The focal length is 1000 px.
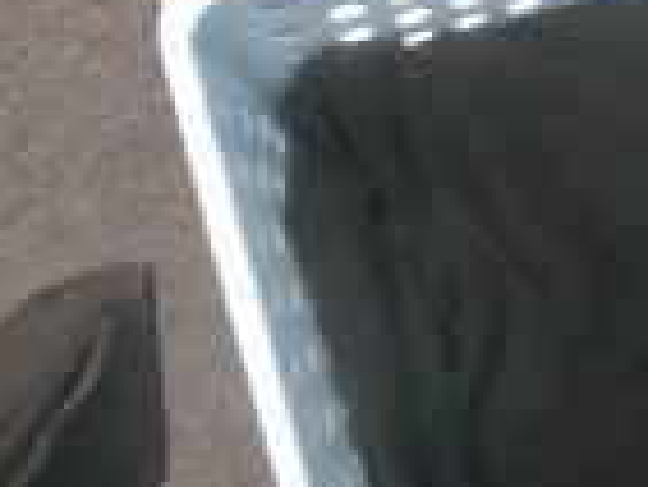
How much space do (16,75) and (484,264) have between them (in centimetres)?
85.9

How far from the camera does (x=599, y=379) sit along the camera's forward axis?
252 mm

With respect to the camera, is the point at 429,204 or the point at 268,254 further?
the point at 429,204

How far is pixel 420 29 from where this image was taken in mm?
258

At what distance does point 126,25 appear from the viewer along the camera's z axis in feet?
3.316

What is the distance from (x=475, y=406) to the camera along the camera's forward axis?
249 millimetres

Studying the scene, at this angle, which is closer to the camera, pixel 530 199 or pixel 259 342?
pixel 259 342

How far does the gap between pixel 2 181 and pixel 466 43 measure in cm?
83.3

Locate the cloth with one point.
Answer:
[636,402]

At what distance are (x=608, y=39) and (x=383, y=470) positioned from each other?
0.421 ft

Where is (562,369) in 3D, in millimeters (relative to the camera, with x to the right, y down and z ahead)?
(62, 33, 252)

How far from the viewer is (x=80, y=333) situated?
84 millimetres

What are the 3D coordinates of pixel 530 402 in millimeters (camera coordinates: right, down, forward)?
(53, 41, 250)

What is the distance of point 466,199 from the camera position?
0.831 ft

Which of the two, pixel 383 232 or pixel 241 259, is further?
pixel 383 232

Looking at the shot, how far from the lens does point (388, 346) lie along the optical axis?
24.8cm

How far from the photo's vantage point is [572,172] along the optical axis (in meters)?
0.255

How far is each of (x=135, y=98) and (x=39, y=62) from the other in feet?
0.347
